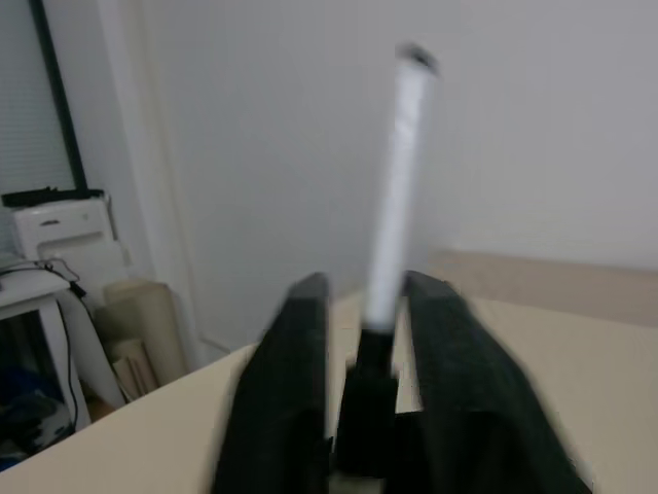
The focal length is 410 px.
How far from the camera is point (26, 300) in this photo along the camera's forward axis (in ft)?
2.919

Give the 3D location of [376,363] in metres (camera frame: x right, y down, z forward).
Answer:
(0.010, 0.025, 0.086)

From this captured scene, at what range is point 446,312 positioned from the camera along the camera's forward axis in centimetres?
7.9

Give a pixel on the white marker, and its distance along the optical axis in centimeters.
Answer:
[396, 185], 9.4 centimeters

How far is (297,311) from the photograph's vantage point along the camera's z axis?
0.081 metres

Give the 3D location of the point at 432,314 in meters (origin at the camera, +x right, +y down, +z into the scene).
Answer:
(0.020, 0.013, 0.078)

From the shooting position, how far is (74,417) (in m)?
1.026

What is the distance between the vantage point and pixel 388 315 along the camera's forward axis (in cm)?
8.9

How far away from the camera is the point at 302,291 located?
89 millimetres

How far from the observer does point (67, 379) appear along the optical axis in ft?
3.254

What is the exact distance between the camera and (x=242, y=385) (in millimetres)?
67

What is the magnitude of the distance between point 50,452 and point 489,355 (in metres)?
0.370
